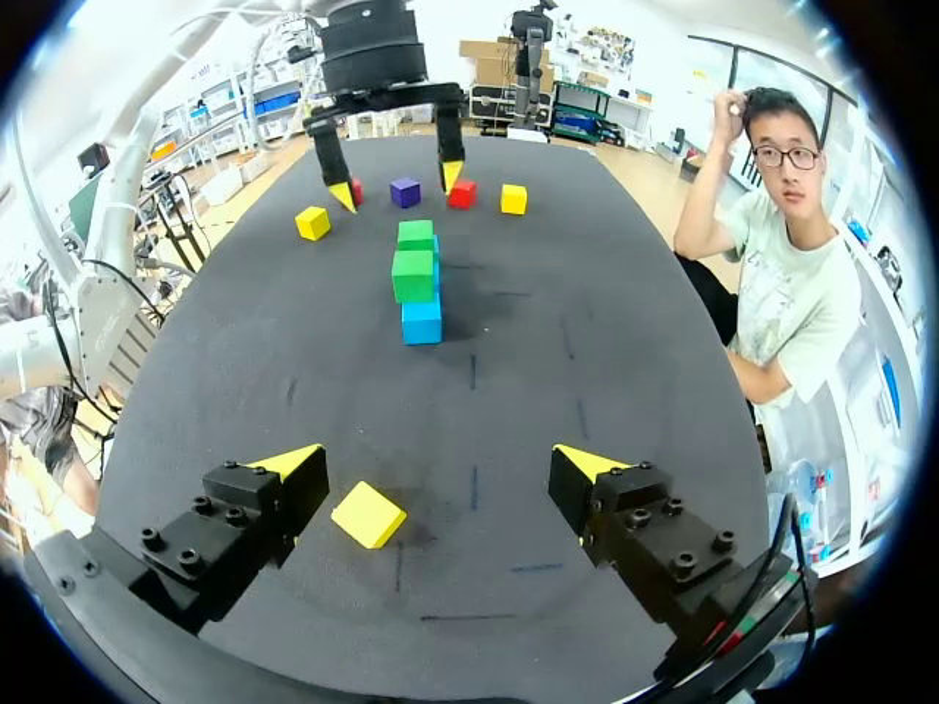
Prompt: Would the camera flash's light be weaker by the time it reached the purple cube at [405, 189] than at the yellow cube at [367, 514]?
Response: yes

Prompt: A robot must accept the correct claim about distance to the camera. Which does it accept: the green cube at [413, 267] is nearer or the yellow cube at [367, 514] is nearer?
Response: the yellow cube is nearer

